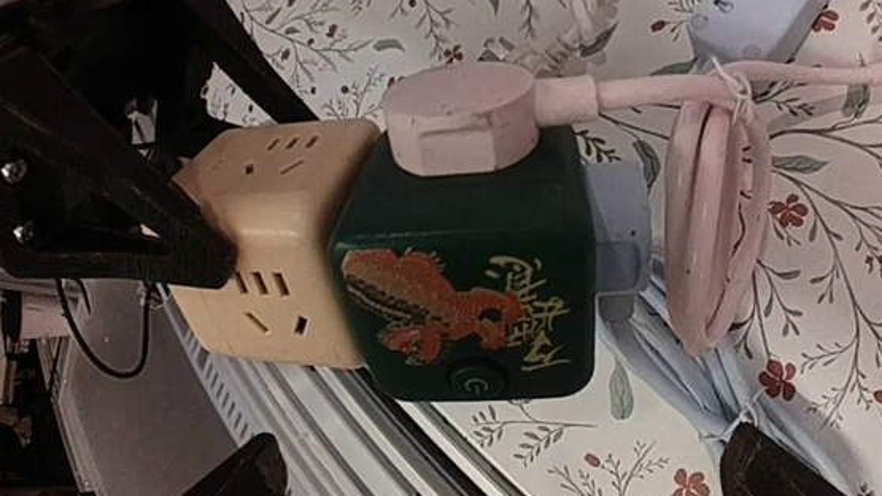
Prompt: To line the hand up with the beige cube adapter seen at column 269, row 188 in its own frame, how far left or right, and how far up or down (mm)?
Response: Left 56 millimetres and up 34 millimetres.

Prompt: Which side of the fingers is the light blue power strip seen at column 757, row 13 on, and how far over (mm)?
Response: Right 113 millimetres.

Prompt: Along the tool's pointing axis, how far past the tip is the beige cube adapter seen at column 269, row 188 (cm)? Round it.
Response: ~5 centimetres.

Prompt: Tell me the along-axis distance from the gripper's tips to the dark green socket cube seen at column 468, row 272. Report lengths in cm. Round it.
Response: ~3 centimetres.

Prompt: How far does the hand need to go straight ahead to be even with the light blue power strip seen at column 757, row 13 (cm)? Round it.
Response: ~16 centimetres.

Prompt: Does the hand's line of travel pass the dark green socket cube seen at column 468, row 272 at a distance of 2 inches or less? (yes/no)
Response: Yes.

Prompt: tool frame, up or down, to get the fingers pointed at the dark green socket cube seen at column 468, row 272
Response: Up.

